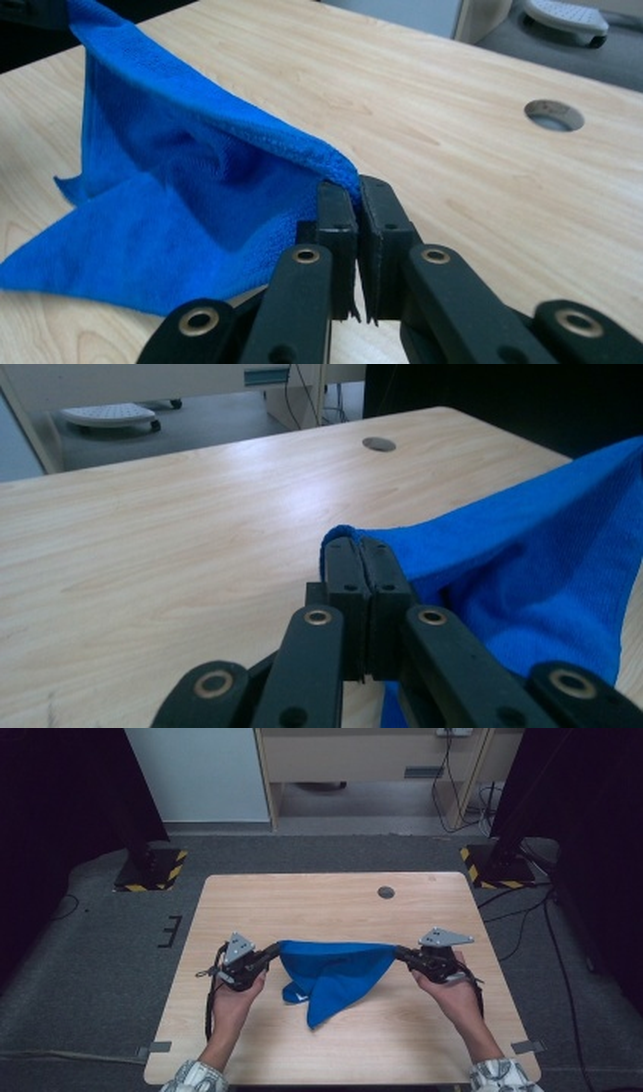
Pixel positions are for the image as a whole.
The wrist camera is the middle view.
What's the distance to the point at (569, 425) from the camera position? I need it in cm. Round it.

It's roughly 106 cm from the lens.

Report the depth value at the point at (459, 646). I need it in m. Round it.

The camera is 0.06 m from the point at (459, 646).

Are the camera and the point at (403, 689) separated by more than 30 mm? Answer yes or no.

yes

